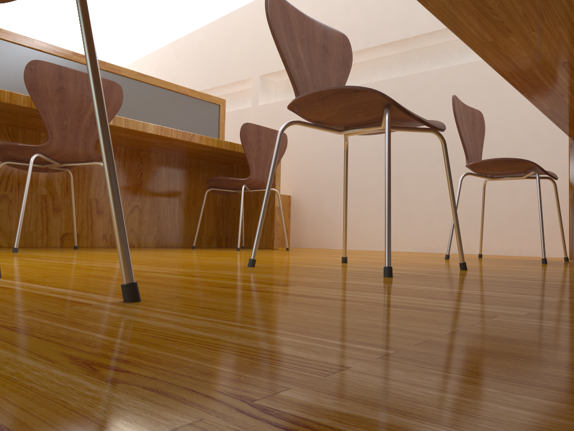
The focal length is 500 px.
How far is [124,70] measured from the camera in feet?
9.31

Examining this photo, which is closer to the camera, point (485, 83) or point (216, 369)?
point (216, 369)

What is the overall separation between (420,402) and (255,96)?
14.0 ft

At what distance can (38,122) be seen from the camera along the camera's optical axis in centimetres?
221

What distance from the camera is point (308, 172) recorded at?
12.8ft

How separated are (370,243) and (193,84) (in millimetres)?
2487

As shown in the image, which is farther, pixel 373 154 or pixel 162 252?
pixel 373 154

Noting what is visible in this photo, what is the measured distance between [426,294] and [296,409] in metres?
0.49

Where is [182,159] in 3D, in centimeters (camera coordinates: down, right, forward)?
(-35, -65, 310)

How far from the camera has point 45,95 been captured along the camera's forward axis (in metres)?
1.80

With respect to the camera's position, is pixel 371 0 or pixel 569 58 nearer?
pixel 569 58

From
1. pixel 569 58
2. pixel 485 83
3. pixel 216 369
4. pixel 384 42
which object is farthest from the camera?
pixel 384 42

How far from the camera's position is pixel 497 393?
230 millimetres

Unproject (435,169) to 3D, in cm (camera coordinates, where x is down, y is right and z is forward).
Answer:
(-30, 97, 325)

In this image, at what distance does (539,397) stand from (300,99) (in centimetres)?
98

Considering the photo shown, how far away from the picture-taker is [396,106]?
104 centimetres

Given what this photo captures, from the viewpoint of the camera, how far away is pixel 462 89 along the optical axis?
3.16 meters

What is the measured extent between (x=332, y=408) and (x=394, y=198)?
330 cm

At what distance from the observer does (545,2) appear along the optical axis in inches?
39.6

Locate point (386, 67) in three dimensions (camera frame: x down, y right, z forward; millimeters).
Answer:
(-1122, 753, 3761)

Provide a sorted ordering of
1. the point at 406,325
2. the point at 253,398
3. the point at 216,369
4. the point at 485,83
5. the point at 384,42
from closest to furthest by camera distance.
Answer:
the point at 253,398 < the point at 216,369 < the point at 406,325 < the point at 485,83 < the point at 384,42

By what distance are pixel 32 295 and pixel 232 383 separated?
40 cm

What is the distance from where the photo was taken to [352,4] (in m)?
3.72
